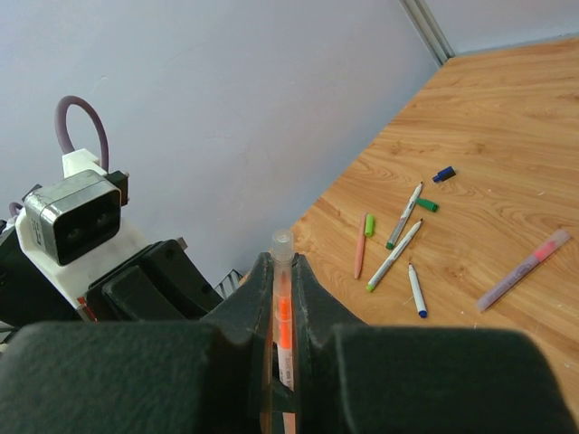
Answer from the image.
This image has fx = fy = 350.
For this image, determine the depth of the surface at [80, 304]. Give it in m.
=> about 0.197 m
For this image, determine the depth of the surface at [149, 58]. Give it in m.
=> about 0.669 m
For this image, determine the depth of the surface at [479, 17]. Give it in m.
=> about 0.697 m
